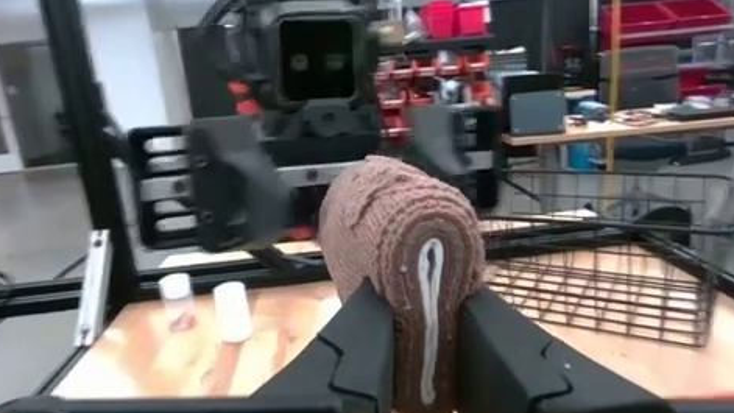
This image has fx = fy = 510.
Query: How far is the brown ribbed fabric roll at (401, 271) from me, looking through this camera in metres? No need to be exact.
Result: 0.1 m
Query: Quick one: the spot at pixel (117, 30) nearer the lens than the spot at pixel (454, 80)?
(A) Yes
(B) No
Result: B
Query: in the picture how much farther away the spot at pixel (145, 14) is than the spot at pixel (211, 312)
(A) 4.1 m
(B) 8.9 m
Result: A
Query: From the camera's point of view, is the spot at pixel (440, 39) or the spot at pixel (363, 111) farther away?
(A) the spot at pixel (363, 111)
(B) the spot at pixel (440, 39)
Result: B
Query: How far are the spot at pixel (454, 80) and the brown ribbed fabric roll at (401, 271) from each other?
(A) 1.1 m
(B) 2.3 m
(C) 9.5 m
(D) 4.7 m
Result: B
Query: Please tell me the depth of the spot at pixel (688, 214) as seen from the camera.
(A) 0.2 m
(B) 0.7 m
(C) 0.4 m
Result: B
